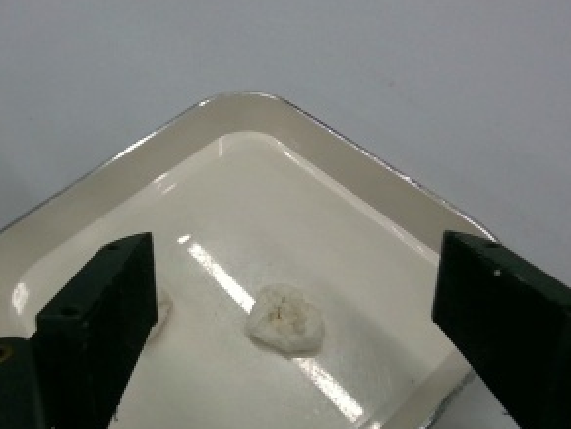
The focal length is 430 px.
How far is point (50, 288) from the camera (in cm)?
16.8
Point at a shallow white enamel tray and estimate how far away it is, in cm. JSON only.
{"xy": [268, 205], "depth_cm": 17.6}
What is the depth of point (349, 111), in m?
0.205
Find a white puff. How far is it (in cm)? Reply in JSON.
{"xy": [284, 323], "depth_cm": 13.8}
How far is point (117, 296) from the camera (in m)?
0.077
